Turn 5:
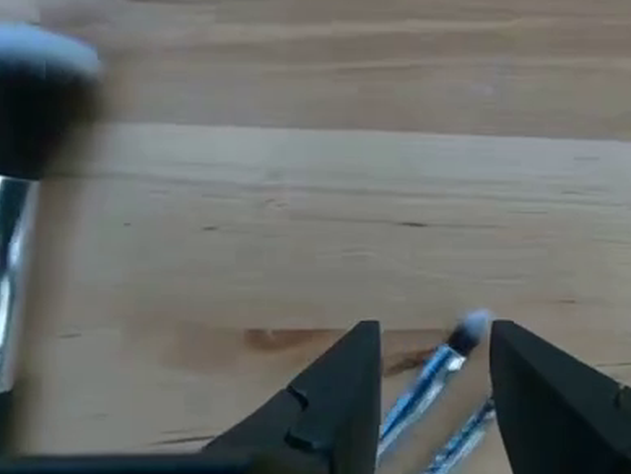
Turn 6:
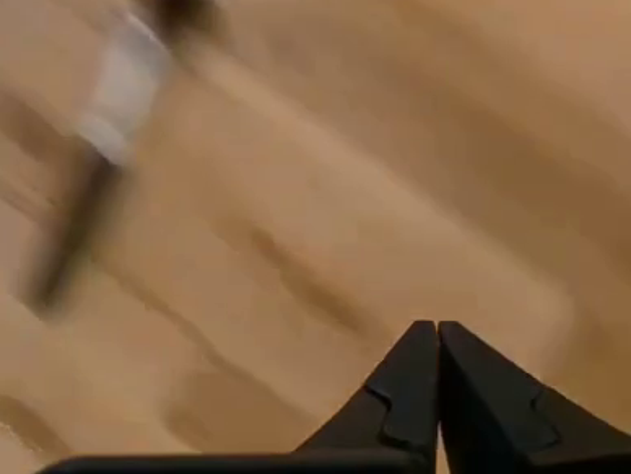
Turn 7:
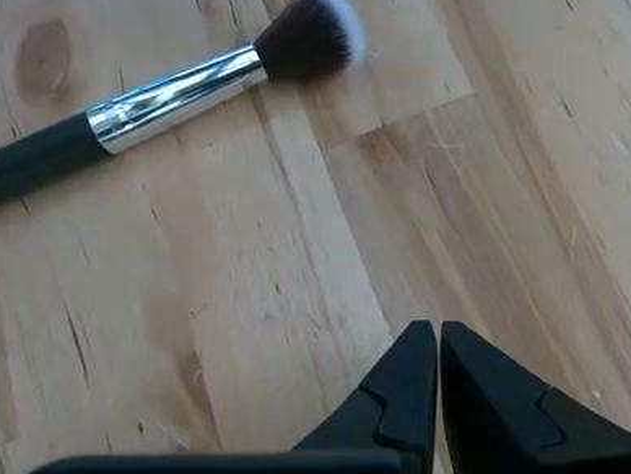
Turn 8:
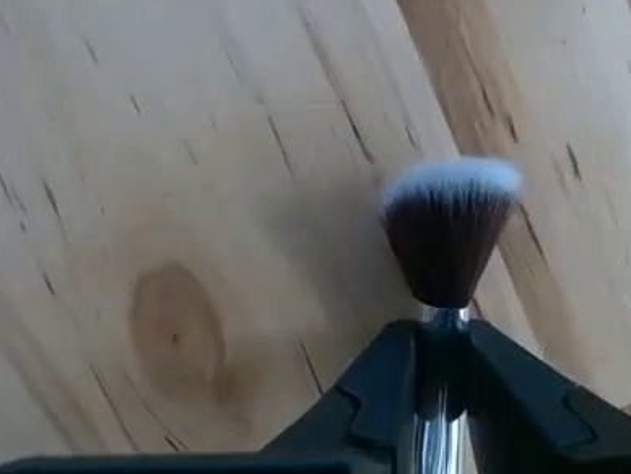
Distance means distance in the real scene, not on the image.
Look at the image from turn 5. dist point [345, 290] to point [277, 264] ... 16 mm
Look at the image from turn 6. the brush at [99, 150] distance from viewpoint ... 211 mm
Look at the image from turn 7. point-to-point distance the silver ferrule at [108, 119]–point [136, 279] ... 41 mm
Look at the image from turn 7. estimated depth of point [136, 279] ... 136 mm
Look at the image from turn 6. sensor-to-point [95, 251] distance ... 216 mm
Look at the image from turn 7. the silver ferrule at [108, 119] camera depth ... 142 mm
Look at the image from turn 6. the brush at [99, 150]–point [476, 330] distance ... 153 mm
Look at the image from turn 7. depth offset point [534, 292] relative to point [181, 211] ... -25 mm
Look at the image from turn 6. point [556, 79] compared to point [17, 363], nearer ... point [556, 79]
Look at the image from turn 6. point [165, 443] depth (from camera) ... 214 mm
